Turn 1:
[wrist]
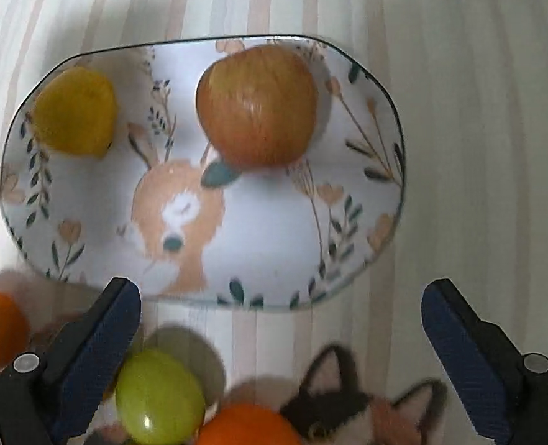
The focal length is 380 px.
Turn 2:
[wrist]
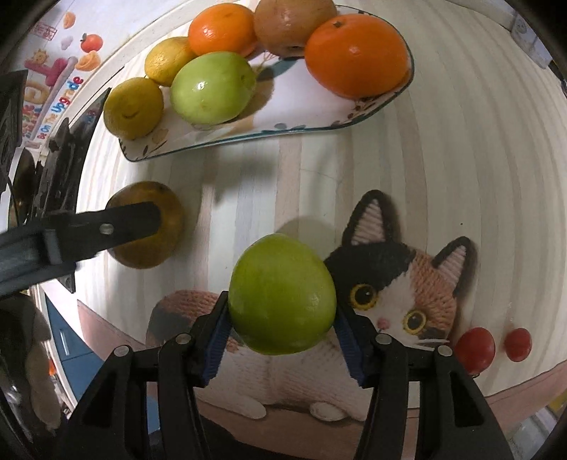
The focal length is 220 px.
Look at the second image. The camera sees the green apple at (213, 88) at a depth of 10 centimeters.
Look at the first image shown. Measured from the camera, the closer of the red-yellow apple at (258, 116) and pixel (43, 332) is the red-yellow apple at (258, 116).
